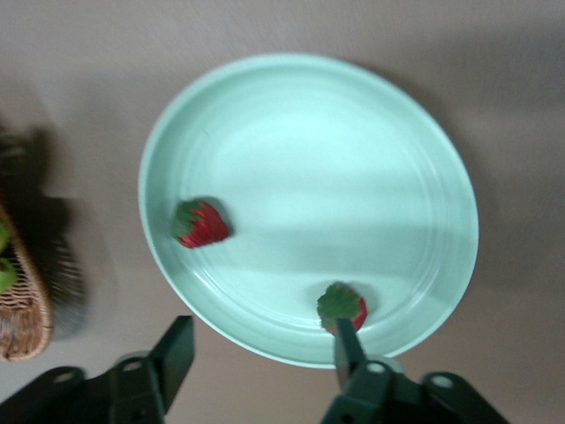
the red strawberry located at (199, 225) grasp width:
3.1 centimetres
